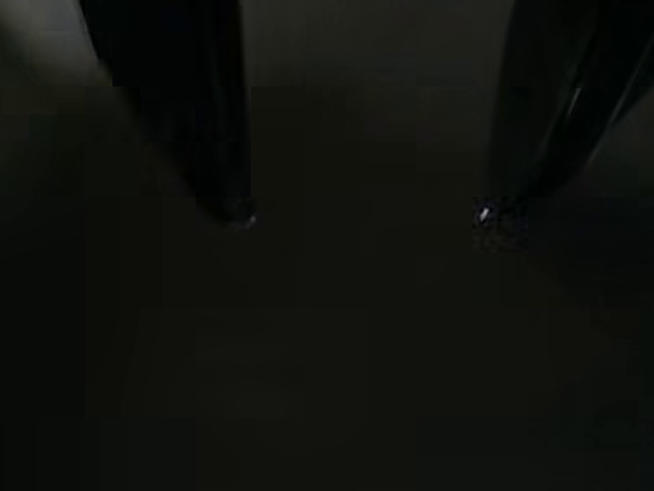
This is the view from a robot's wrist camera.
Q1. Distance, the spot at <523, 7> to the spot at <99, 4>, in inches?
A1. ~2.2 inches

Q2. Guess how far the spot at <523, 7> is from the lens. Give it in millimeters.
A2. ~95 millimeters

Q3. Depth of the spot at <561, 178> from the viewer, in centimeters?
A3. ~9.4 centimeters

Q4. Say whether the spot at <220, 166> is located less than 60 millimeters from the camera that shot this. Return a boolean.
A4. False

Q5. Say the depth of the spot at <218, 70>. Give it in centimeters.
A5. ~8.3 centimeters

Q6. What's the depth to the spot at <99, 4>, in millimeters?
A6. ~71 millimeters

